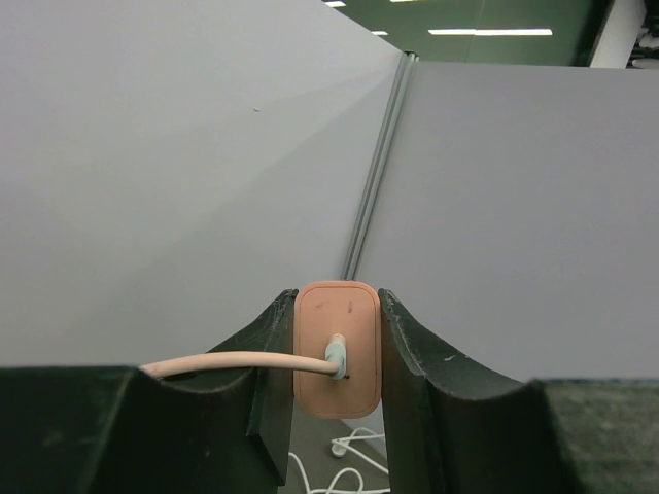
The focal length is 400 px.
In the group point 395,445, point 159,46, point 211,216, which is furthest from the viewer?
point 211,216

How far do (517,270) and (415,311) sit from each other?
0.255 metres

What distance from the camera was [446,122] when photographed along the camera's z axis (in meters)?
0.957

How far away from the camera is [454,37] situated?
311.2cm

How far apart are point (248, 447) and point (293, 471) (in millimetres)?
903

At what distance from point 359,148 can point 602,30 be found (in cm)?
304.1

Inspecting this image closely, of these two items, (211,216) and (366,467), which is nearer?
(211,216)

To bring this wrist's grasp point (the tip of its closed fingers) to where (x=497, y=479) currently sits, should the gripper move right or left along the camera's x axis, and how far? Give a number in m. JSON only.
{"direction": "right", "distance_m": 0.018}

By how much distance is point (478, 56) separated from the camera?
122.98 inches

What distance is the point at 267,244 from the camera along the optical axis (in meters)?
0.886

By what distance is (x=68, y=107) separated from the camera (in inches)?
21.84

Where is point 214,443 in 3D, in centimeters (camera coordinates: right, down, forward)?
(-1.7, 2.7, 5.6)

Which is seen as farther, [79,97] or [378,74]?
[378,74]

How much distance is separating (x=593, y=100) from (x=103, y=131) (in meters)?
0.859

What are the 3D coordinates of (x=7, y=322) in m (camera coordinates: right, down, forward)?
(-0.487, 0.112, 0.592)

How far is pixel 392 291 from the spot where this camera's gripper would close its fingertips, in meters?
0.874

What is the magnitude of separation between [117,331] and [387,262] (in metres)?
0.618

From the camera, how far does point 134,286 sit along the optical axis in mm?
708

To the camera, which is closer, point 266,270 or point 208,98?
point 208,98

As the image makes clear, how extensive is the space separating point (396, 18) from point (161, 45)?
3.036m

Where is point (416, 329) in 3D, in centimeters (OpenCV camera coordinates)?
(2.1, 2.1, 10.3)

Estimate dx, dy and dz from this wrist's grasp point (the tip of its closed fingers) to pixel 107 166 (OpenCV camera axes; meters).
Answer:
(-0.350, -0.144, 0.463)

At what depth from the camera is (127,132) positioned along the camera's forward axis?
0.615 meters

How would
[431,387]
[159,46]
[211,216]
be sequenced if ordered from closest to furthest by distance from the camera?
1. [431,387]
2. [159,46]
3. [211,216]

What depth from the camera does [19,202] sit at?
1.810ft

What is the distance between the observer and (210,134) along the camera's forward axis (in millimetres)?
709

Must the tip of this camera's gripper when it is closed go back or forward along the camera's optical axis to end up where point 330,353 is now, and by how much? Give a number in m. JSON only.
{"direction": "back", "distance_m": 0.042}
